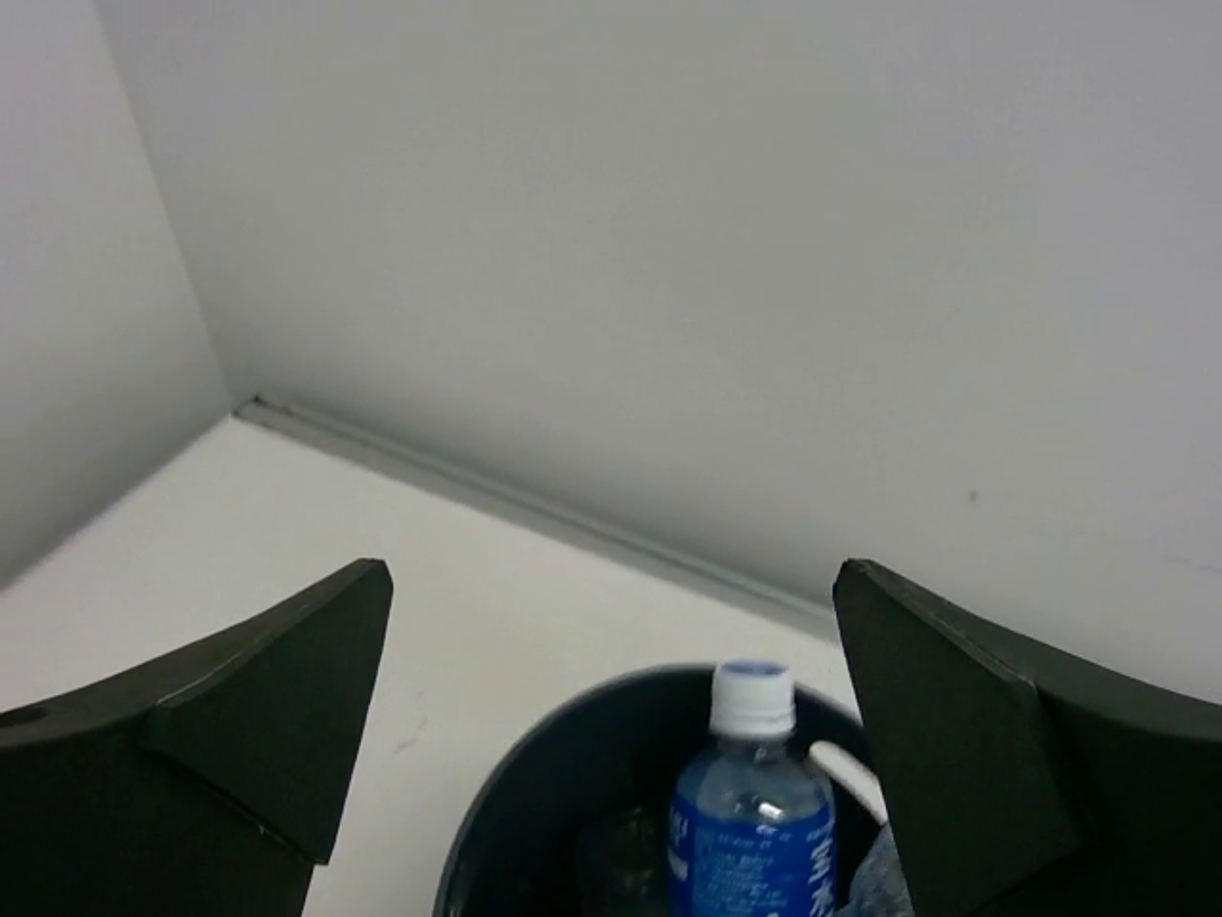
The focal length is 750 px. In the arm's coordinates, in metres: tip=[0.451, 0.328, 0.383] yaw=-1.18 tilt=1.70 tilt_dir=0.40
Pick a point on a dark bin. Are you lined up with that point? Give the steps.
Dark bin: pixel (613, 749)
Where the gripper would land, going straight down: below the picture
Gap right in the picture ≈ 0.012 m
Gap up in the picture ≈ 0.072 m
Picture right, in the arm's axes = (cos(yaw), sin(yaw)) = (cos(-1.18), sin(-1.18)) = (0.381, -0.925)
Picture up, in the arm's axes = (-sin(yaw), cos(yaw)) = (0.925, 0.381)
Move = gap right * picture right + gap up * picture up = 0.012 * (0.381, -0.925) + 0.072 * (0.925, 0.381) = (0.071, 0.016) m
Target = tip + move = (0.451, 0.328) + (0.071, 0.016) = (0.522, 0.344) m
Length of the move = sqrt(0.071^2 + 0.016^2) = 0.073 m
Lined up (within 0.02 m)? 0.073 >= 0.02, so no
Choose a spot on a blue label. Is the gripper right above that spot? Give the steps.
Blue label: pixel (732, 868)
Where the gripper would land, going straight down: below the picture
Gap right in the picture ≈ 0.053 m
Gap up in the picture ≈ 0.007 m
Picture right, in the arm's axes = (cos(yaw), sin(yaw)) = (cos(-1.18), sin(-1.18)) = (0.381, -0.925)
Picture up, in the arm's axes = (-sin(yaw), cos(yaw)) = (0.925, 0.381)
Move = gap right * picture right + gap up * picture up = 0.053 * (0.381, -0.925) + 0.007 * (0.925, 0.381) = (0.027, -0.046) m
Target = tip + move = (0.451, 0.328) + (0.027, -0.046) = (0.478, 0.282) m
Length of the move = sqrt(0.027^2 + (-0.046)^2) = 0.053 m
Lined up (within 0.02 m)? 0.053 >= 0.02, so no
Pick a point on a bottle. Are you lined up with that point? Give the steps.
Bottle: pixel (753, 810)
Where the gripper would land, going straight down: below the picture
Gap right in the picture ≈ 0.060 m
Gap up in the picture ≈ 0.023 m
Picture right, in the arm's axes = (cos(yaw), sin(yaw)) = (cos(-1.18), sin(-1.18)) = (0.381, -0.925)
Picture up, in the arm's axes = (-sin(yaw), cos(yaw)) = (0.925, 0.381)
Move = gap right * picture right + gap up * picture up = 0.060 * (0.381, -0.925) + 0.023 * (0.925, 0.381) = (0.044, -0.047) m
Target = tip + move = (0.451, 0.328) + (0.044, -0.047) = (0.495, 0.281) m
Length of the move = sqrt(0.044^2 + (-0.047)^2) = 0.064 m
Lined up (within 0.02 m)? 0.064 >= 0.02, so no
